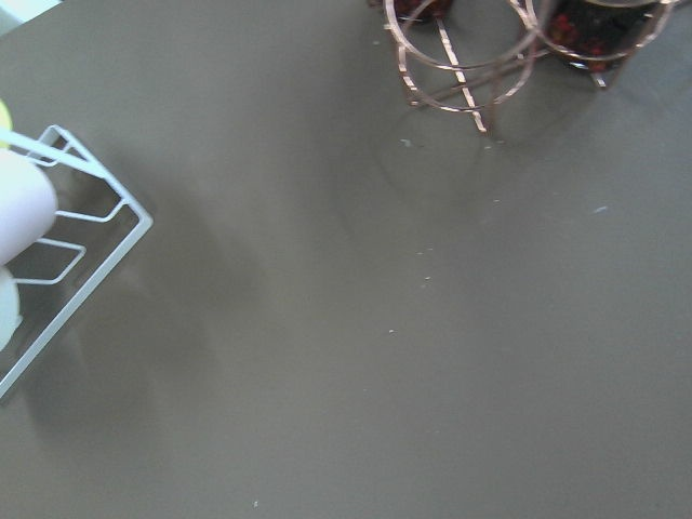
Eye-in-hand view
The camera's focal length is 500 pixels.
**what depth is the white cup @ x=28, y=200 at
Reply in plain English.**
Roughly 327 mm.

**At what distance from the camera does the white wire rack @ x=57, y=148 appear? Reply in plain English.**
Its depth is about 456 mm.

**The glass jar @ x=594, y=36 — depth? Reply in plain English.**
320 mm.

